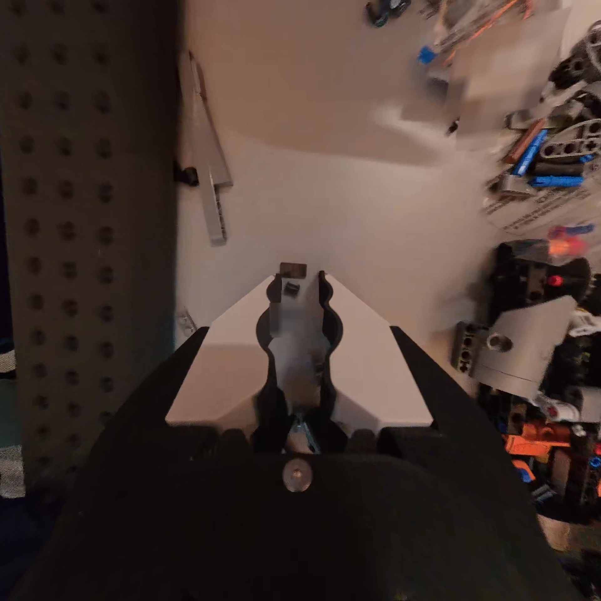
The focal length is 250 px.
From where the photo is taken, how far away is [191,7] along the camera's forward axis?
0.139 metres

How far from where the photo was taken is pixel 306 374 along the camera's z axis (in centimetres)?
16.6

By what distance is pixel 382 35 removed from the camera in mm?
136

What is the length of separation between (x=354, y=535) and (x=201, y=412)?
42 millimetres

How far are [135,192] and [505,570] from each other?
18.4 centimetres

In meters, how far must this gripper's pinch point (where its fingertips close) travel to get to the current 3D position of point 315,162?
0.066

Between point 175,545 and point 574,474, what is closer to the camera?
point 175,545

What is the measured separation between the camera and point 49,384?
0.155 m

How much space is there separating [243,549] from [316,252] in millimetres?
135

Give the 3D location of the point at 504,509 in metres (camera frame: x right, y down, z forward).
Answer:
(0.039, 0.040, 0.048)

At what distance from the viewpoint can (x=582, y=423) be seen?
0.362 feet

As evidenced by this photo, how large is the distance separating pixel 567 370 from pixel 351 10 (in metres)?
0.215

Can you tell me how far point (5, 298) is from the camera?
0.212 metres

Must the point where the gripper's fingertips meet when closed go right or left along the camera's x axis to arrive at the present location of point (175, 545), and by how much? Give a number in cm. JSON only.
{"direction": "left", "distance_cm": 2.1}

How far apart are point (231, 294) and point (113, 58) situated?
13.2cm

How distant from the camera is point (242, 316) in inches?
3.85

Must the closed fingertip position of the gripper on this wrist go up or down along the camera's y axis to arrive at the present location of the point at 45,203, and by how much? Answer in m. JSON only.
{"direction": "up", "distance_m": 0.038}

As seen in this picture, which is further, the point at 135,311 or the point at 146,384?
the point at 135,311

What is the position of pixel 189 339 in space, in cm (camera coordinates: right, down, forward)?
(-3.9, 1.3, 8.8)

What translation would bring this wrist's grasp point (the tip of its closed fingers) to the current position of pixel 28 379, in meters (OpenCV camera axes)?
(-0.169, 0.064, 0.003)

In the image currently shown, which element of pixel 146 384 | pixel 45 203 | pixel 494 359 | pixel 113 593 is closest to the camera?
pixel 113 593

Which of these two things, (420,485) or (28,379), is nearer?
(420,485)

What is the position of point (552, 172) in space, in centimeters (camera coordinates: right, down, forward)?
(13.4, -6.8, 13.4)

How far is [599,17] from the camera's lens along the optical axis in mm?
128

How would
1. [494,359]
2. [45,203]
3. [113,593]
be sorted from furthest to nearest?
[45,203]
[494,359]
[113,593]

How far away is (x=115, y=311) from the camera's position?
0.145m

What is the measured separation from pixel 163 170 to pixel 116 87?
0.042 m
